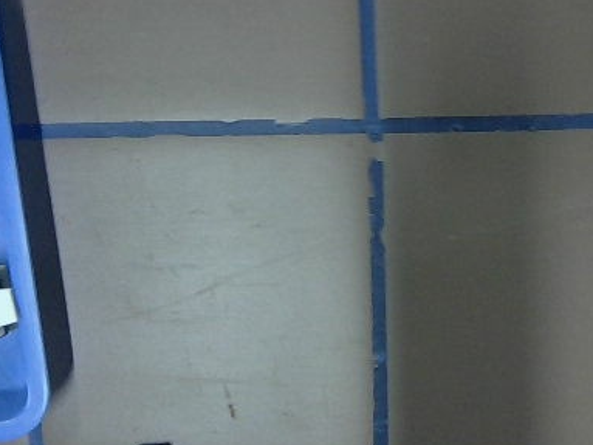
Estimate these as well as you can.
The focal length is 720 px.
Camera-to-point column 558, row 157 range?
[A] 713 mm
[B] 452 mm
[C] 287 mm
[D] 1125 mm
B
Camera-to-point column 257, row 64 range?
[A] 456 mm
[B] 216 mm
[C] 965 mm
A
What's the camera's distance to point column 455, row 366?
[A] 1000 mm
[B] 483 mm
B
Compute the depth of point column 503, row 389 in camera coordinates.
[A] 265 mm
[B] 145 mm
[C] 884 mm
[D] 484 mm
D
If I'm looking through this camera, how far away is point column 33, row 284?
[A] 463 mm
[B] 307 mm
[C] 204 mm
[D] 135 mm
A
camera to point column 445, row 306 distance pls
[A] 476 mm
[B] 255 mm
[C] 890 mm
A
How much is the distance from point column 226, row 14 to point column 503, row 389?
[A] 192 mm
[B] 308 mm
[C] 493 mm
[D] 120 mm
B
What depth would a depth sensor at the camera report for point column 226, row 14?
[A] 955 mm
[B] 4265 mm
[C] 2018 mm
[D] 452 mm
D
